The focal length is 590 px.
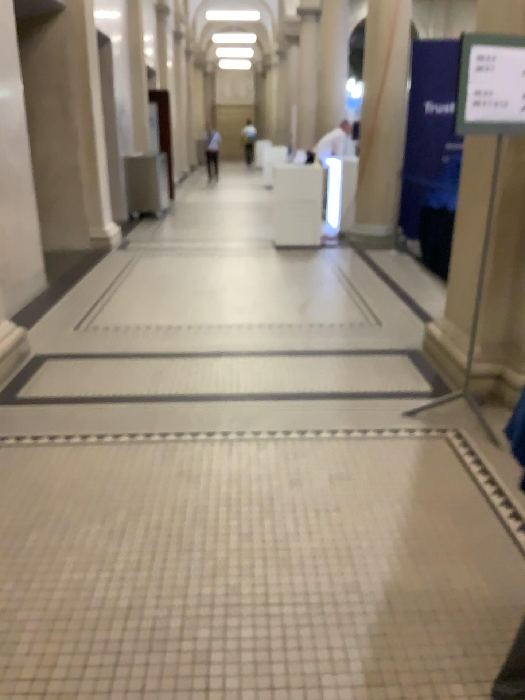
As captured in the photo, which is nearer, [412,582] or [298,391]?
[412,582]

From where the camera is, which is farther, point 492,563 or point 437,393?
point 437,393

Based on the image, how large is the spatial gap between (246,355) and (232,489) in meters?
1.60

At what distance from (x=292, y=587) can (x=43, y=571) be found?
86 cm

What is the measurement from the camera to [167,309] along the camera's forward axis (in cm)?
495

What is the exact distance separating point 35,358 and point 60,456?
4.42ft

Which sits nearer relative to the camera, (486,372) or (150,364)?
(486,372)

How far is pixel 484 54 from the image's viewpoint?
254 centimetres

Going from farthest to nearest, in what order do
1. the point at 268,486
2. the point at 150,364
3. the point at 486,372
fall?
the point at 150,364
the point at 486,372
the point at 268,486

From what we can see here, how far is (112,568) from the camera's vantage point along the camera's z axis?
6.74ft

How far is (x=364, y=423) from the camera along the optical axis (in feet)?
10.1

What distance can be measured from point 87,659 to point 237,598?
0.48 metres

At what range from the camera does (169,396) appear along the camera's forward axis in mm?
3389

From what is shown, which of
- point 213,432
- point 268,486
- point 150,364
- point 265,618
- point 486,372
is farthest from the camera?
point 150,364

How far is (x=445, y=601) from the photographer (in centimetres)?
191

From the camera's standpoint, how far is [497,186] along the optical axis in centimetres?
273

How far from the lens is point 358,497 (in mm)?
2445

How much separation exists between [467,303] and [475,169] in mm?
748

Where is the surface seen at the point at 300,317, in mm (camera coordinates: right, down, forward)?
(317, -202, 4758)

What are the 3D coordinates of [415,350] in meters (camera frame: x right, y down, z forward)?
(1.06, 0.05, 4.08)

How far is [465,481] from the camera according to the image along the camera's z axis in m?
2.55

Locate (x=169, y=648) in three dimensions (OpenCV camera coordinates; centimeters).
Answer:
(-27, 90, 174)

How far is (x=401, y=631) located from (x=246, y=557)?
1.91ft
